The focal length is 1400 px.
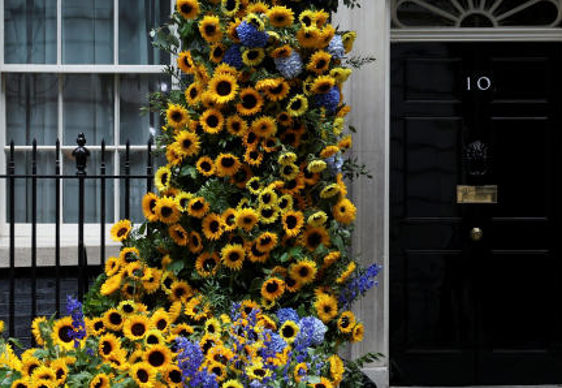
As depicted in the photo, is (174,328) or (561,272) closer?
(174,328)

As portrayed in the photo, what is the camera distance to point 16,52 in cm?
970

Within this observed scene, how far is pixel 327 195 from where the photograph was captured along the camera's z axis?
307 inches

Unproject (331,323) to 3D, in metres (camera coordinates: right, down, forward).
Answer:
(0.28, 0.73, 7.89)

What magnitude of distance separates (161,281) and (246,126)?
1.00 m

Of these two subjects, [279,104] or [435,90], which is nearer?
[279,104]

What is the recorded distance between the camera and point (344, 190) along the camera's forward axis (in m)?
7.89

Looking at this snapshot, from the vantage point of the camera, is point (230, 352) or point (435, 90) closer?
point (230, 352)

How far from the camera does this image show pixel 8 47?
9.70m

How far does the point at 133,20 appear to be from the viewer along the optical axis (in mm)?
9669

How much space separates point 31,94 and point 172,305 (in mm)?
2514

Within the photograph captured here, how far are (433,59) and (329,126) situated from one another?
187 centimetres

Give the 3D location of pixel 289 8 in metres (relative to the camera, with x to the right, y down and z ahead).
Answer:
(0.05, -1.02, 7.72)

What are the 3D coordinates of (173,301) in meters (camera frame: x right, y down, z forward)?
(-0.59, 0.59, 7.86)

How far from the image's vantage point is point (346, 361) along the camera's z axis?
27.6 feet

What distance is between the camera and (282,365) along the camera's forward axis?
7.24 m

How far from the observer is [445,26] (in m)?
9.48

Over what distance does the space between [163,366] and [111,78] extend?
124 inches

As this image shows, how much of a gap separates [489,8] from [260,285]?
2.87 metres

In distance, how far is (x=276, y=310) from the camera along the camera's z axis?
7.77 meters

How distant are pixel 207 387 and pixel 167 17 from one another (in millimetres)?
3374
